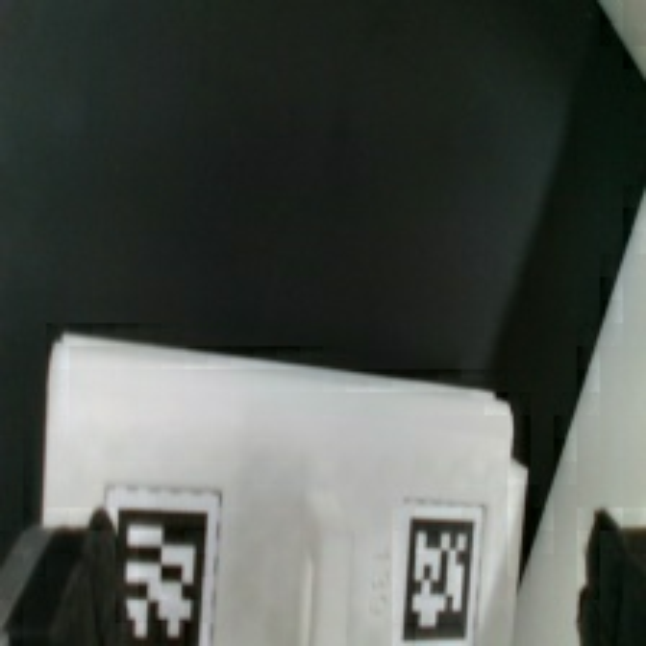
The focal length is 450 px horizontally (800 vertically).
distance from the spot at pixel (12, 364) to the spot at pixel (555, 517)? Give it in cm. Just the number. 15.5
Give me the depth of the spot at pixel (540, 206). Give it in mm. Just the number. 144
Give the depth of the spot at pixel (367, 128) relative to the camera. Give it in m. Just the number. 0.127
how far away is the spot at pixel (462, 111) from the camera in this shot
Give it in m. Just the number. 0.134
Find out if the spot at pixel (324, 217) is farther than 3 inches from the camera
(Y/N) Y
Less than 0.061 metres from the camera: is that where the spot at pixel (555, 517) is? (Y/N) N
